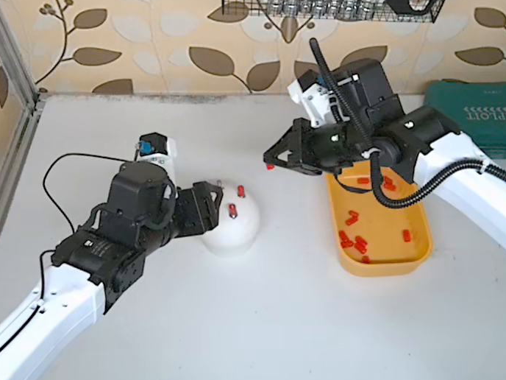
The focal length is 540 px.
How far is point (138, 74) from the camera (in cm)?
122.4
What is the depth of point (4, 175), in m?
1.155
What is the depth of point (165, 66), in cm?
120.0
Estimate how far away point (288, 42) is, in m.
1.154
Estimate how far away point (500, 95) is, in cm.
117.3
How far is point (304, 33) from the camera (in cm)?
114.1
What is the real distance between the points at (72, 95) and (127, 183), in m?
0.714
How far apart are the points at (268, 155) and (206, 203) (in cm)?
12.9
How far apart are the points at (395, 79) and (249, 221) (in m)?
0.534
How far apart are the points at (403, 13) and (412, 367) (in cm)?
57.5
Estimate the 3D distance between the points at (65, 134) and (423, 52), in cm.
80.6
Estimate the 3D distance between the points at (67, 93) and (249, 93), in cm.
41.9
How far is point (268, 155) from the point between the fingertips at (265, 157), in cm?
1.4
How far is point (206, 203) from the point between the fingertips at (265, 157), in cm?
13.2
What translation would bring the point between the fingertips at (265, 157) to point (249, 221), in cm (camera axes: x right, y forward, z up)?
-2.5, 10.3, -10.9
